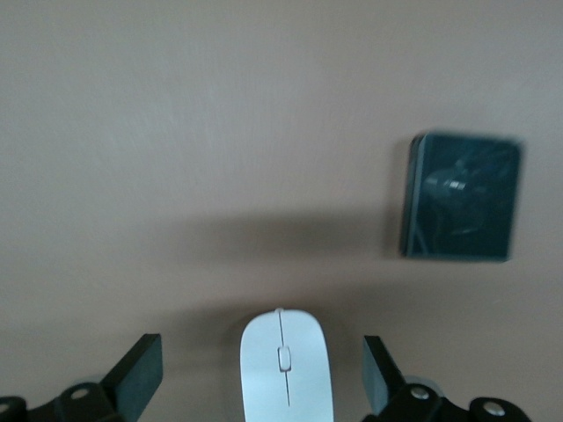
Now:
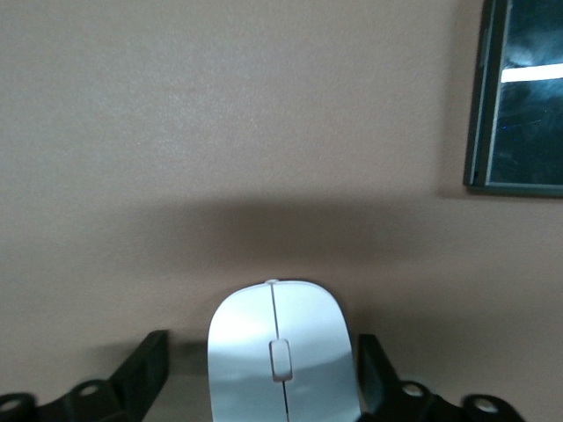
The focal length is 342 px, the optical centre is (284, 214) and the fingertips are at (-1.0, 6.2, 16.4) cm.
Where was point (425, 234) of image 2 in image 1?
[373, 280]
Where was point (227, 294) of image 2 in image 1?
[251, 317]
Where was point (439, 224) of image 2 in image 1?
[382, 275]
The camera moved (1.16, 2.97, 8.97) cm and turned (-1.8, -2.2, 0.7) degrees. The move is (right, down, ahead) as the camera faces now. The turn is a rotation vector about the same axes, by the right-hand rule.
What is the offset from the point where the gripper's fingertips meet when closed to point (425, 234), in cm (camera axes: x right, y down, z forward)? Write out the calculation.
Same point in image 1: (373, 280)
Lens distortion: small
Corrected for the turn = (373, 280) rotated by (1.8, 2.2, -0.7) degrees = (387, 268)
Shift in x = 387 − 425 = -38 px
Pixels from centre = 387 − 284 = 103 px
Depth = (focal length × move right − pixels from centre × move ahead) / shift = (342 × 1.16 − 103 × 8.97) / (-38) = (396.72 − 923.91) / (-38) = -527.19 / (-38) = 13.9 cm
Right of the camera = (x − centre x) × depth / focal length = (425 − 284) × 13.9 / 342 = 5.7 cm
Down from the camera = (y − centre y) × depth / focal length = (234 − 214) × 13.9 / 342 = 0.8 cm
From the fingertips = (right, down, depth) − fingertips = (5.7, 0.8, 13.9) − (-1.0, 6.2, 16.4) = (6.7, -5.4, -2.5) cm
Would the fingertips close on that exact spot? no
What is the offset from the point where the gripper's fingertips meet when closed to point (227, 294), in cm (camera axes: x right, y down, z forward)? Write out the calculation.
Same point in image 1: (251, 317)
Lens distortion: small
Corrected for the turn = (251, 317) rotated by (1.8, 2.2, -0.7) degrees = (266, 305)
Shift in x = 266 − 227 = 39 px
Pixels from centre = 266 − 284 = -18 px
Depth = (focal length × move right − pixels from centre × move ahead) / shift = (342 × 1.16 − (-18) × 8.97) / 39 = (396.72 − (-161.46)) / 39 = 558.18 / 39 = 14.3 cm
Right of the camera = (x − centre x) × depth / focal length = (227 − 284) × 14.3 / 342 = -2.4 cm
Down from the camera = (y − centre y) × depth / focal length = (294 − 214) × 14.3 / 342 = 3.3 cm
From the fingertips = (right, down, depth) − fingertips = (-2.4, 3.3, 14.3) − (-1.0, 6.2, 16.4) = (-1.4, -2.9, -2.1) cm
Would the fingertips close on that exact spot? no
